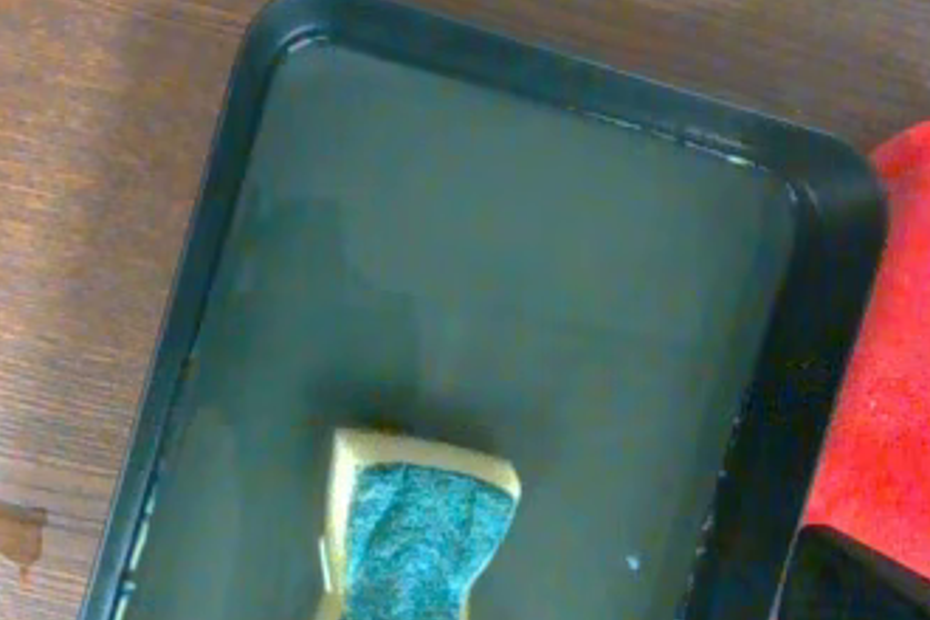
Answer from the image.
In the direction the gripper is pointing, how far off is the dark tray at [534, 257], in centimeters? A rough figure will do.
19 centimeters.
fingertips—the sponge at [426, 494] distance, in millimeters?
175 millimeters.
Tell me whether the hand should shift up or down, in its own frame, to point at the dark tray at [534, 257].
Down.
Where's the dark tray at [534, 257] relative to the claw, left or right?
Right.
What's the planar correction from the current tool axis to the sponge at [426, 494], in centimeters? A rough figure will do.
3 centimeters right, 11 centimeters down.
